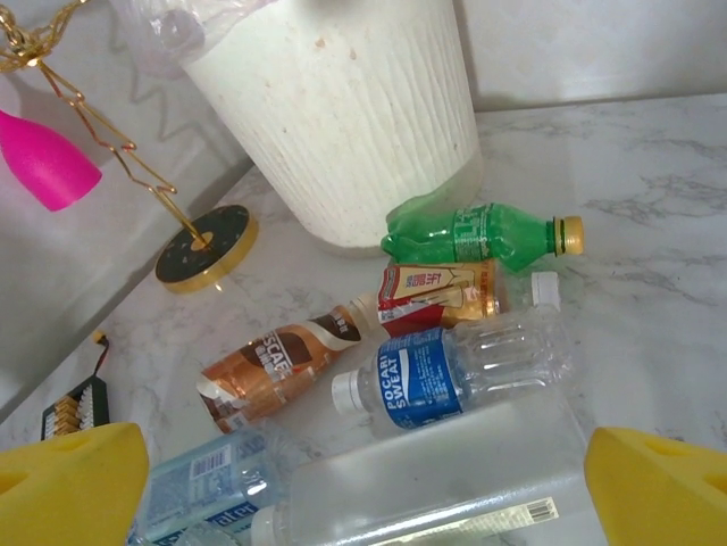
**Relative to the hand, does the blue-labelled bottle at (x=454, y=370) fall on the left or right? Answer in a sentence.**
To center on the blue-labelled bottle at (x=454, y=370), the arm must translate right.

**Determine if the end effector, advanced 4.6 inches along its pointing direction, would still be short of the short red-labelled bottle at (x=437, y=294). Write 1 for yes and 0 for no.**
1

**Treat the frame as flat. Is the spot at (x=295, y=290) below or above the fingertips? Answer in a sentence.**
In the frame, the spot at (x=295, y=290) is above the fingertips.

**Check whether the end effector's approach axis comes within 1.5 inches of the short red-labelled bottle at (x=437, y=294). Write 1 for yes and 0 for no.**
0

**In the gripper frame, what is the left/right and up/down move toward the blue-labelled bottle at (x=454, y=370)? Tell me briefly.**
Shift 2.1 inches to the right and 3.8 inches down.

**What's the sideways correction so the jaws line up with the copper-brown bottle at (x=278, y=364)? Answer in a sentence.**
With respect to the gripper tips, the lateral displacement of the copper-brown bottle at (x=278, y=364) is 2.7 inches to the left.

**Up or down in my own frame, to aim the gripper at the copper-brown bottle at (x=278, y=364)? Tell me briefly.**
Move down.

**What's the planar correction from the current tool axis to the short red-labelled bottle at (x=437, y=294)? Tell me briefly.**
You'd move 2.0 inches to the right and 3.0 inches down.

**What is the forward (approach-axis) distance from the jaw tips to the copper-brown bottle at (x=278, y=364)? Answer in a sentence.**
In the pointing direction, the distance still to close between the jaws and the copper-brown bottle at (x=278, y=364) is 8.7 inches.

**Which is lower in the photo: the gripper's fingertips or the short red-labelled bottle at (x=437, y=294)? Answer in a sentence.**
In the photo, the gripper's fingertips appear lower than the short red-labelled bottle at (x=437, y=294).

